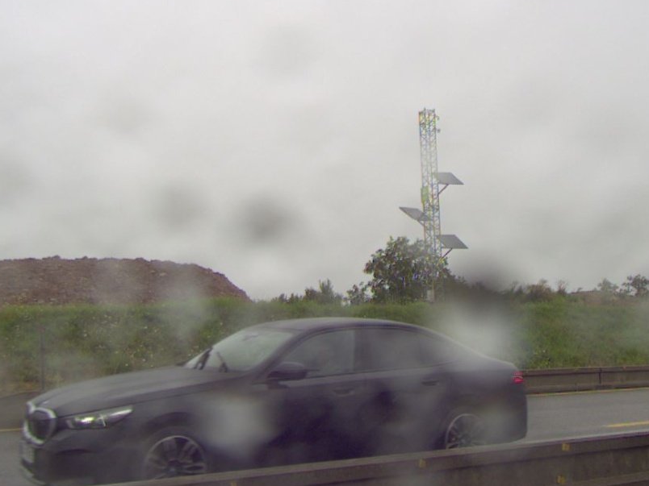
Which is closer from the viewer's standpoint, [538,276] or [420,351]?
[420,351]

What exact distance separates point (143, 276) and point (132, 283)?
1.46 m

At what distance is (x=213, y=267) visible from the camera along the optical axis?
3849 cm

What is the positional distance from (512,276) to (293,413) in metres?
50.0

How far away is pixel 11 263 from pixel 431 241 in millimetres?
20673

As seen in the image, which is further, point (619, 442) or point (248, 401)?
point (248, 401)

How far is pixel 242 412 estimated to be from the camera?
655cm

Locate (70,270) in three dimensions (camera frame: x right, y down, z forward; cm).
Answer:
(-1036, 108, 3199)

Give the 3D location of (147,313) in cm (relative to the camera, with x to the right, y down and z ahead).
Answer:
(-490, 189, 2166)

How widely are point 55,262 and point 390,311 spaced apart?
1507cm

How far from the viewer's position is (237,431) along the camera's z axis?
250 inches

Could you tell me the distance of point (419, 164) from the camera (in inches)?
1647

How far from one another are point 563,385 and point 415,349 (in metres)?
3.03

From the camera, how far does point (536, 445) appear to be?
21.0ft

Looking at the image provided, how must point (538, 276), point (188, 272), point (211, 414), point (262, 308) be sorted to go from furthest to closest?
point (538, 276), point (188, 272), point (262, 308), point (211, 414)

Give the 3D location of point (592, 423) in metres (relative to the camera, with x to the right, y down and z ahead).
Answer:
(1.71, 1.11, 5.08)

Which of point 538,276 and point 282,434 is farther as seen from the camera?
point 538,276

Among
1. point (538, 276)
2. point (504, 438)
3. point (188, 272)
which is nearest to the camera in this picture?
point (504, 438)

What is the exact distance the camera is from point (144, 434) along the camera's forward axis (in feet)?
23.1

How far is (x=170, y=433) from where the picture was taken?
683 centimetres

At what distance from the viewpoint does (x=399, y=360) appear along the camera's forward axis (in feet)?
23.9

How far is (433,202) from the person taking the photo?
4161 centimetres

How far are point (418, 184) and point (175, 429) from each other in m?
35.7
